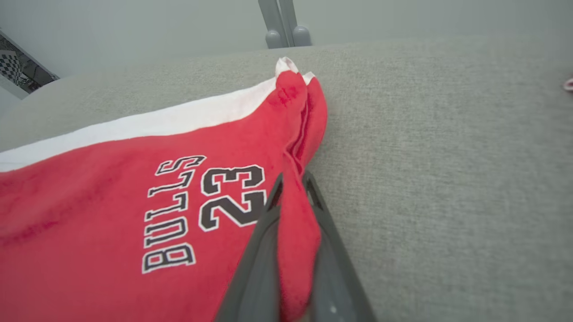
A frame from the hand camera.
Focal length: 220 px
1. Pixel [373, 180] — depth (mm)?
It's 125 millimetres away.
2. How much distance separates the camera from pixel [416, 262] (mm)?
It's roughly 99 millimetres from the lens.
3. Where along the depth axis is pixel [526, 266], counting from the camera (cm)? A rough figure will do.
About 9 centimetres from the camera.
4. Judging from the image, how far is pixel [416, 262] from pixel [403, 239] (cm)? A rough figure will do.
That's roughly 1 centimetre.
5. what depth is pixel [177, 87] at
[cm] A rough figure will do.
I'd estimate 23 centimetres.
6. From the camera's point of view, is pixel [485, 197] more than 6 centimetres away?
Yep
